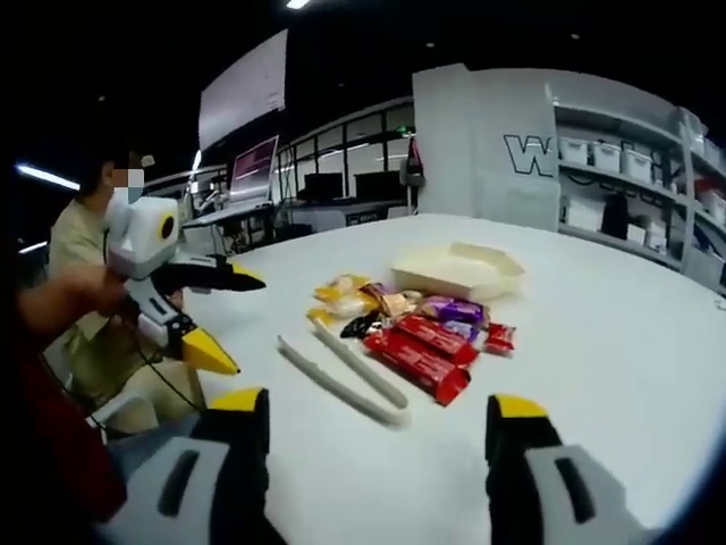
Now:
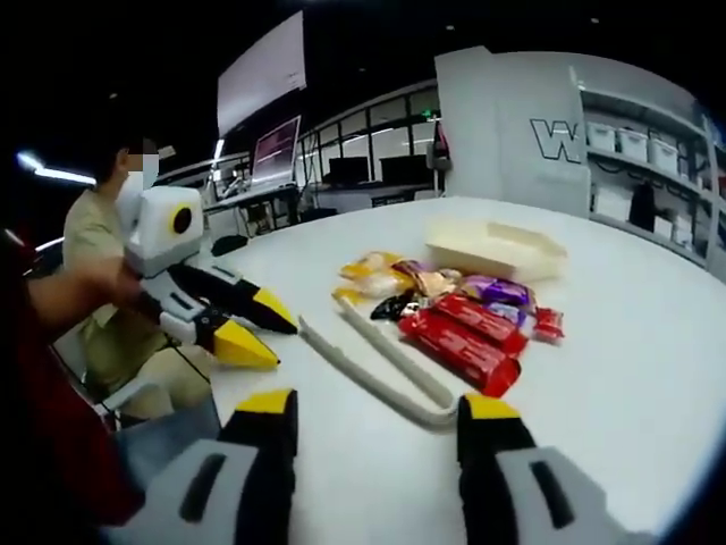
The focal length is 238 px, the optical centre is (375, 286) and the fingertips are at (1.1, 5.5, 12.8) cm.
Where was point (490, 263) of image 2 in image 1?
[448, 285]
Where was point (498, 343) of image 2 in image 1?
[449, 356]
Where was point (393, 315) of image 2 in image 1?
[359, 333]
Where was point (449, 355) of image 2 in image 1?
[406, 367]
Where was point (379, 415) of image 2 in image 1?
[347, 417]
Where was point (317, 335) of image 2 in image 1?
[294, 352]
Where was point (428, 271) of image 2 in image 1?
[391, 293]
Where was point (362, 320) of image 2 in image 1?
[333, 338]
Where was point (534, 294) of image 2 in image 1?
[489, 311]
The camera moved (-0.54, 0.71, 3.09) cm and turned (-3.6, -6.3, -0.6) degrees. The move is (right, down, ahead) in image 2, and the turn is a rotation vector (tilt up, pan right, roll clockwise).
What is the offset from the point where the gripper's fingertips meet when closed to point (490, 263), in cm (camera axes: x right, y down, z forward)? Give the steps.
Match in image 1: (448, 285)
Lens distortion: too large to triangulate
Estimated depth ≈ 22.9 cm
Right of the camera ≈ 12.1 cm
Down from the camera ≈ -2.3 cm
Offset = (right, down, depth) - fingertips = (12.1, -2.3, 22.9) - (1.1, 5.5, 12.8) = (11.0, -7.8, 10.1) cm
Between the fingers? no
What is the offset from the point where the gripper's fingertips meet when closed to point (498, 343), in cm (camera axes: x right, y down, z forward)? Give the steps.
Match in image 1: (449, 356)
Lens distortion: too large to triangulate
Estimated depth ≈ 14.7 cm
Right of the camera ≈ 8.6 cm
Down from the camera ≈ 4.0 cm
Offset = (right, down, depth) - fingertips = (8.6, 4.0, 14.7) - (1.1, 5.5, 12.8) = (7.5, -1.5, 1.9) cm
Between the fingers? no
